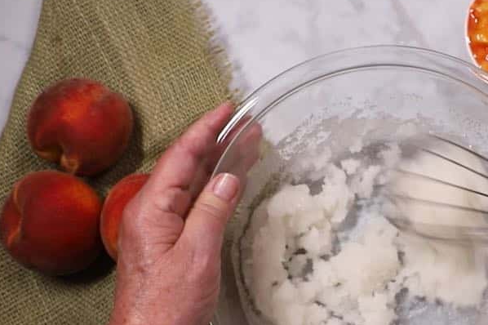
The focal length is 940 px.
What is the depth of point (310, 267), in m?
0.620
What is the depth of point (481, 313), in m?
0.617
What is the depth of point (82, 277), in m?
0.615
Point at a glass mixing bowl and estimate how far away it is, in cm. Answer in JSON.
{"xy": [349, 119], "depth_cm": 63.0}
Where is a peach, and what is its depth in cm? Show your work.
Pixel: (80, 125)
Endpoints: (27, 117), (130, 133)
Size in the image = √((130 − 27)² + (133 − 117)²) = 104 px
Real size ≈ 6.6 cm
Depth = focal length × real size ÷ size in the image = 940 × 6.6 ÷ 104 = 59.7 cm
